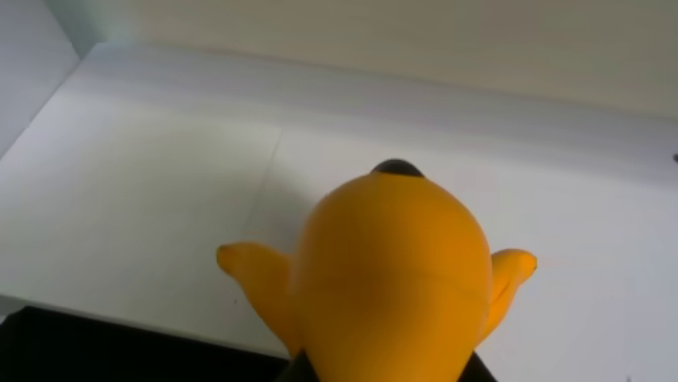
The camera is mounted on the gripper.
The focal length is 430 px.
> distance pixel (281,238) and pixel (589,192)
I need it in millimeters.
176 mm
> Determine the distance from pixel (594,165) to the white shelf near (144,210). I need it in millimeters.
262 mm
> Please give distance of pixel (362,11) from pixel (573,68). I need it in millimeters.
134 mm
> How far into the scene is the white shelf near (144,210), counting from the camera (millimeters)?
243 mm
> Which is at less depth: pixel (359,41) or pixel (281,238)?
pixel (281,238)
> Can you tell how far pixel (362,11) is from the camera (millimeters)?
261 mm
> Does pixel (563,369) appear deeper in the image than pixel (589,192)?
no
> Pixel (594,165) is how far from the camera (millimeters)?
249 mm
